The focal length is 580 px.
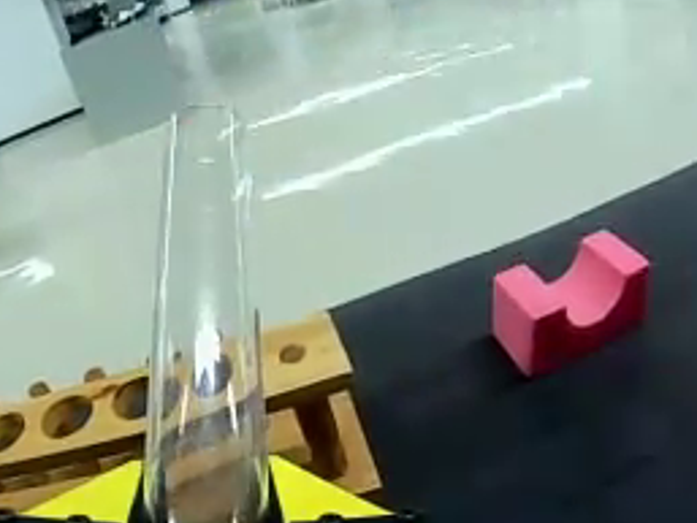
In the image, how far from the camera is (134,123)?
3567 mm

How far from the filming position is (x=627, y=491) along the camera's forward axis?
209mm

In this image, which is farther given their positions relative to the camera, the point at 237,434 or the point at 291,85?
the point at 291,85

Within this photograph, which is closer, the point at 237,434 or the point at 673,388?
the point at 237,434

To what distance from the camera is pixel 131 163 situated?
3.142m

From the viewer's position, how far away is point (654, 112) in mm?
2428

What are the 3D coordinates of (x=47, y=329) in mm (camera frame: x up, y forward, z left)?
(-254, 1871, 1083)

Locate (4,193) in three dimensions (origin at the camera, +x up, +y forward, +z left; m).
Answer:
(0.458, 3.275, 2.247)

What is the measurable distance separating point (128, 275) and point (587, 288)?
2045 mm

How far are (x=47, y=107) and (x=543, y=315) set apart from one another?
497.8 centimetres

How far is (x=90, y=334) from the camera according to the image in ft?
5.890

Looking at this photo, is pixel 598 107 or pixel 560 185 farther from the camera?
pixel 598 107

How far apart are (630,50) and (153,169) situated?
10.061ft

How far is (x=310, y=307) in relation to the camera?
5.657 feet

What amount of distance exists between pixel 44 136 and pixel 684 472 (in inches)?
195.12

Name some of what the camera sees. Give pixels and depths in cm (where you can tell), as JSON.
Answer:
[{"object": "clear glass test tube", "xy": [204, 277]}, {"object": "light wooden holed rack", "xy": [101, 434], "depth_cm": 17.9}]

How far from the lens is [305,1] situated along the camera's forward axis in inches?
224.00

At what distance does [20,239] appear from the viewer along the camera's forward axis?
259.3 cm
